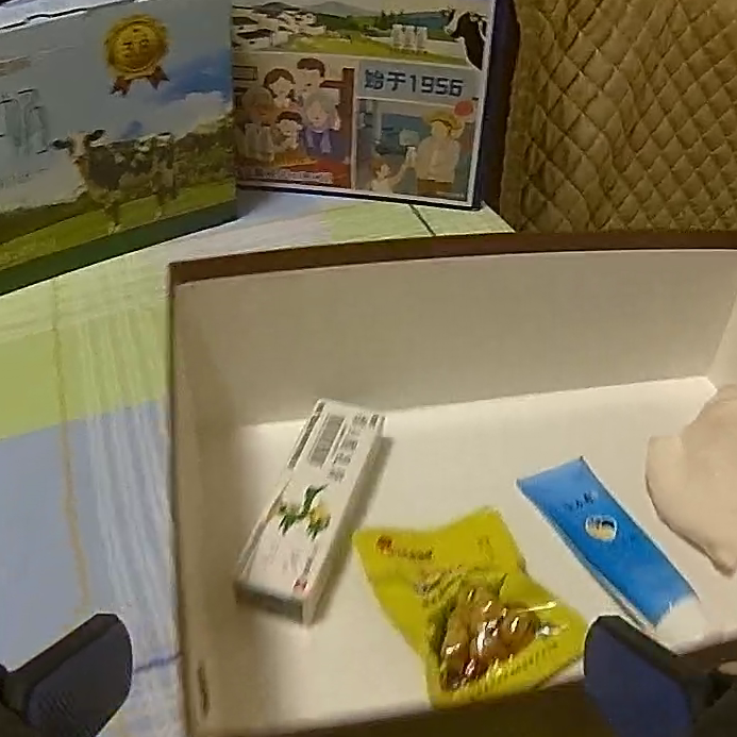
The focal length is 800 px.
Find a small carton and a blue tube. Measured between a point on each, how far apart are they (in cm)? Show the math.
Small carton: at (311, 509), depth ≈ 38.6 cm
Blue tube: at (609, 550), depth ≈ 39.3 cm
Difference across the image ≈ 15.4 cm
Depth difference = 39.3 − 38.6 = 0.7 cm
Distance = √(difference across the image² + depth difference²) = √(15.4² + 0.7²) = 15.4 cm
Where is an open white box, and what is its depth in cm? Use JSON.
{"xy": [466, 321], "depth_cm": 43.5}
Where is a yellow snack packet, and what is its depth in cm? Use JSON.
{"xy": [471, 603], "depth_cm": 36.1}
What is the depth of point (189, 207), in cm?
59.3
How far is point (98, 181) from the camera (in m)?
0.53
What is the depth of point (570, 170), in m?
0.76
